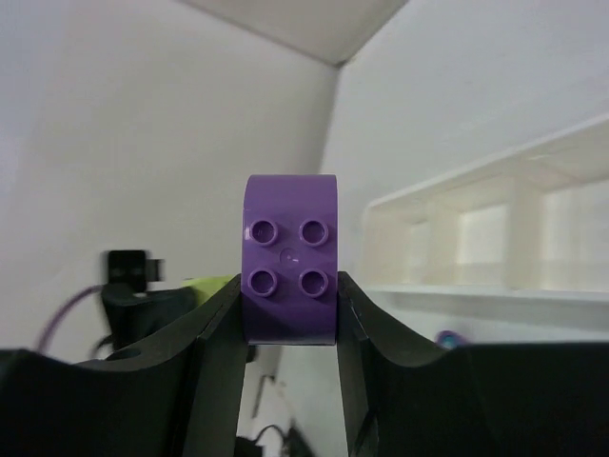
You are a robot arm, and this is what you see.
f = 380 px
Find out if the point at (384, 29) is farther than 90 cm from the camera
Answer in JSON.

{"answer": false}

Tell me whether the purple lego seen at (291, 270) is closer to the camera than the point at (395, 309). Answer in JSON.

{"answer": true}

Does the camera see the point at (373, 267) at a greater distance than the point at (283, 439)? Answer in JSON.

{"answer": false}

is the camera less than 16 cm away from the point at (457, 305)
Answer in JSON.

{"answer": false}

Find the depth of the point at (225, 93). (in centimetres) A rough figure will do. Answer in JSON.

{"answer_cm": 81}

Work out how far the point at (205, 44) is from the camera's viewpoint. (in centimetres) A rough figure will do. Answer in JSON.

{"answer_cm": 79}

